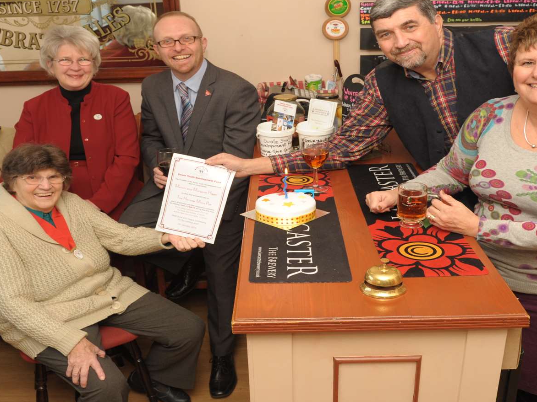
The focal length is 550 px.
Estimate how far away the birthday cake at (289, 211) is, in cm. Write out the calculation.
Opposite edges: (255, 211), (316, 208)
Physical size ~ 20.7 cm
Size in the image = sqrt((316 - 255)**2 + (211 - 208)**2) = 61 px
Depth = focal length * physical size / size in the image = 550 * 20.7 / 61 = 186.6 cm
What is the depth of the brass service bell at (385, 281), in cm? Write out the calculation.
Opposite edges: (360, 288), (405, 288)
Physical size ~ 11.9 cm
Size in the image = 405 - 360 = 45 px
Depth = focal length * physical size / size in the image = 550 * 11.9 / 45 = 145.4 cm
